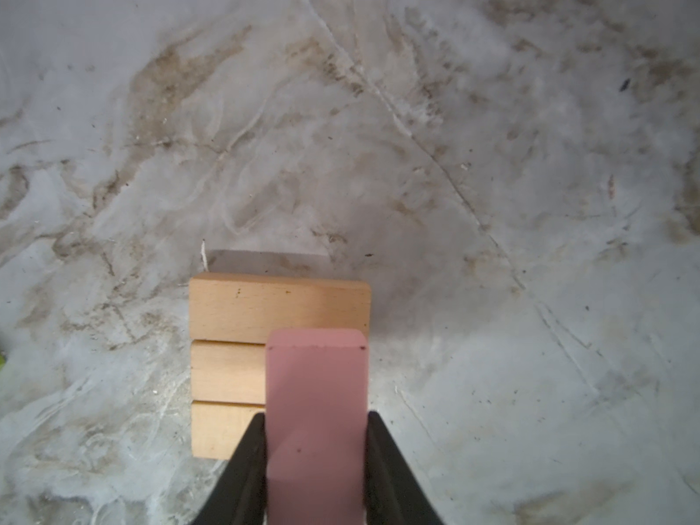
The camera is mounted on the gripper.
- How far off is the pink bar @ (317,376) from whoever took this picture? No need to be exact.
- About 9 centimetres.
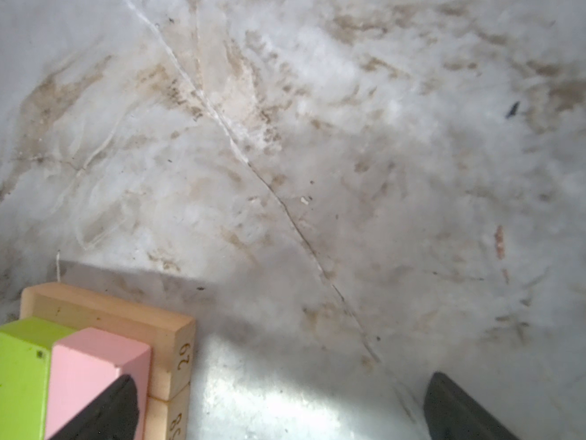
- How far off is the pink bar @ (83,371) from whoever took this picture? No need to be exact.
- About 10 centimetres.
